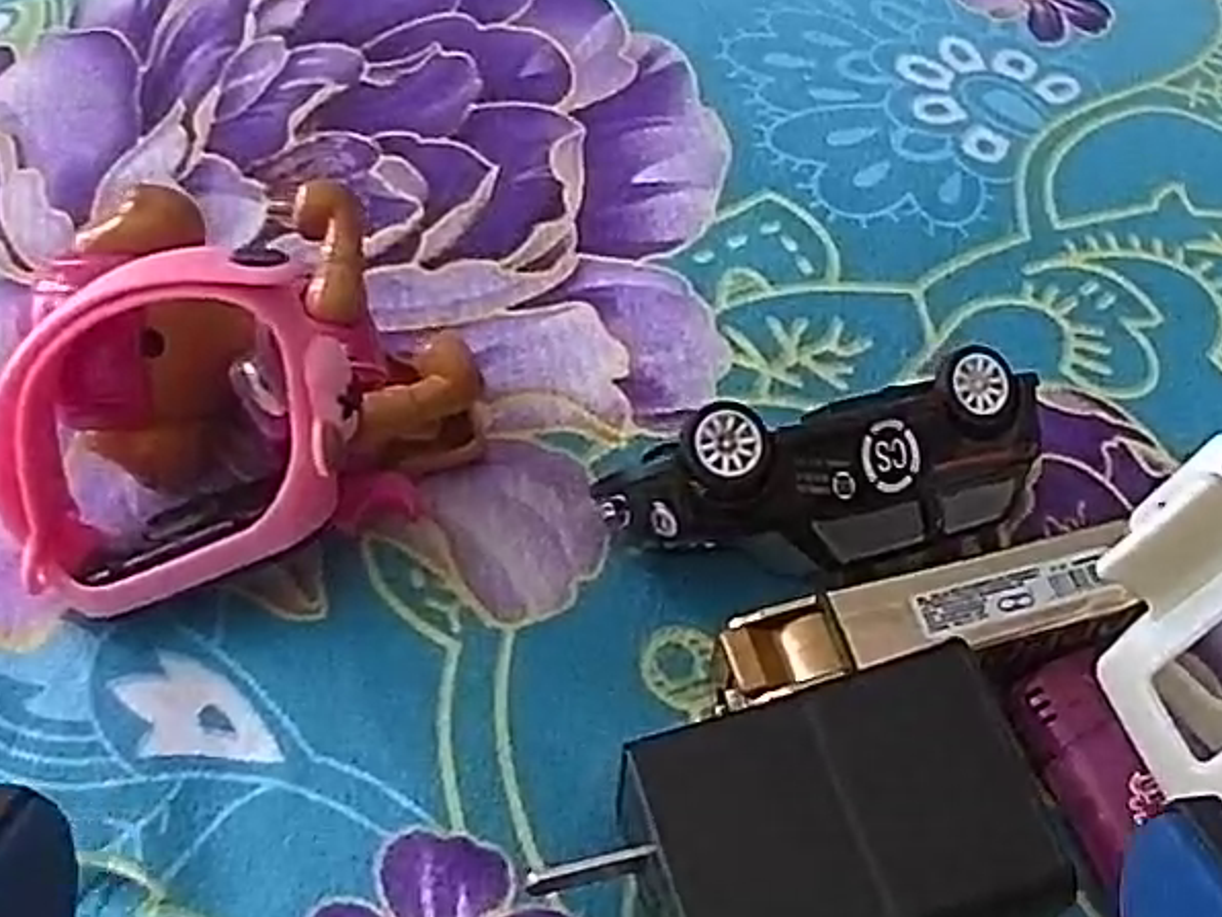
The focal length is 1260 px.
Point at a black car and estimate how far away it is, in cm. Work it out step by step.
Pixel: (901, 474)
Endpoints: (809, 415), (845, 573)
Span in pixels = sqrt((845 - 809)**2 + (573 - 415)**2) = 162 px
Actual span ~ 2.5 cm
Distance = focal length * actual span / span in pixels = 1260 * 2.5 / 162 = 19.4 cm
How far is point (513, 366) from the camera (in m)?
0.23
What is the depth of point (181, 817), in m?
0.17
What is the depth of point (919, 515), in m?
0.19
